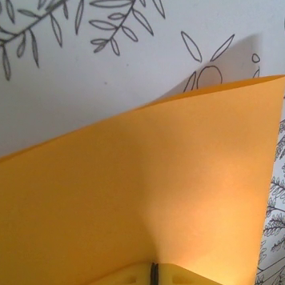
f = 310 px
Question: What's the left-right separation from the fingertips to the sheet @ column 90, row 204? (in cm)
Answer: Left: 1.5cm

